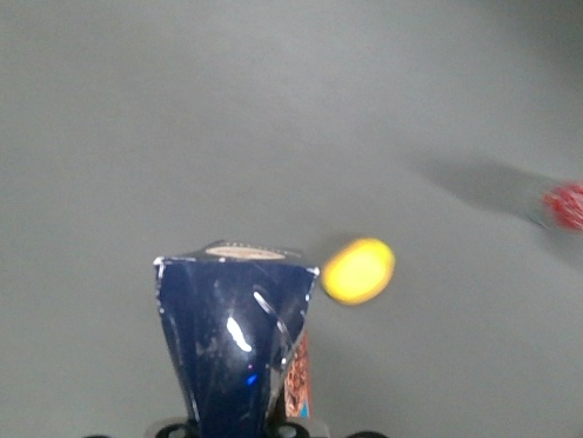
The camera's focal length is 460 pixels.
What's the camera depth reading for the navy cookie box at (234,344)?

115 mm

Could you work out the distance between the navy cookie box at (234,344) and point (93,326)?

466 mm

How far is it from point (450,42) over to point (327,239)?

244 mm

